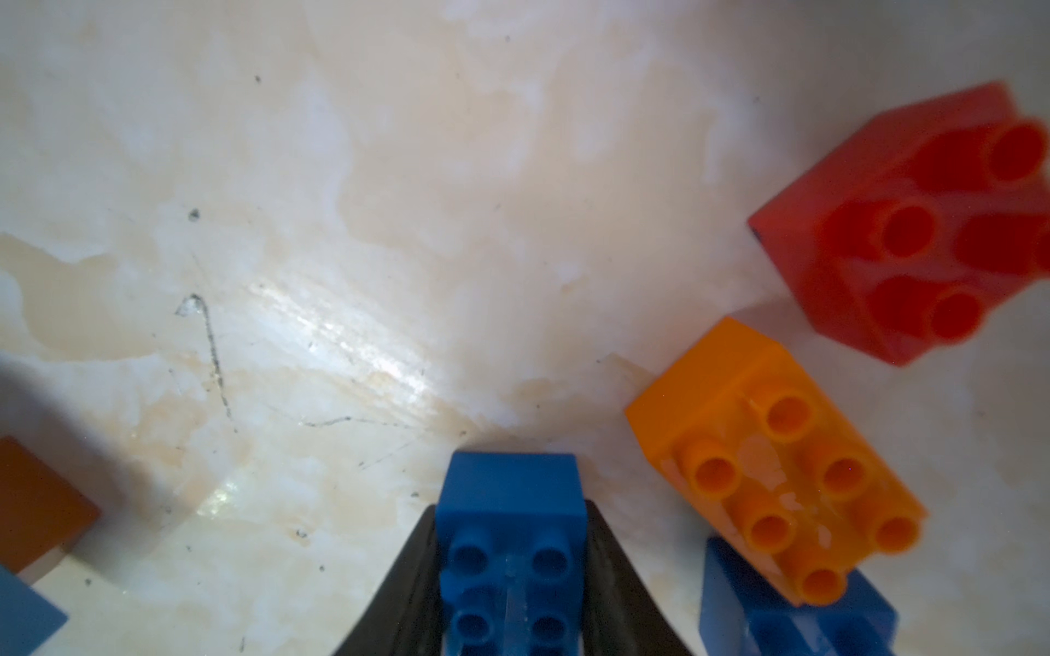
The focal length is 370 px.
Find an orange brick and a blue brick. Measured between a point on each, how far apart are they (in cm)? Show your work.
Orange brick: at (741, 431), depth: about 7.0 cm
Blue brick: at (512, 511), depth: about 7.7 cm
Offset in the image plane: about 4.7 cm
Depth offset = 7.7 - 7.0 = 0.7 cm
Distance = sqrt(offset in the image plane^2 + depth offset^2) = sqrt(4.7^2 + 0.7^2) = 4.8 cm
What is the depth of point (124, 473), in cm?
10.3
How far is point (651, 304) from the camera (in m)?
0.09
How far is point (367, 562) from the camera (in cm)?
10.6
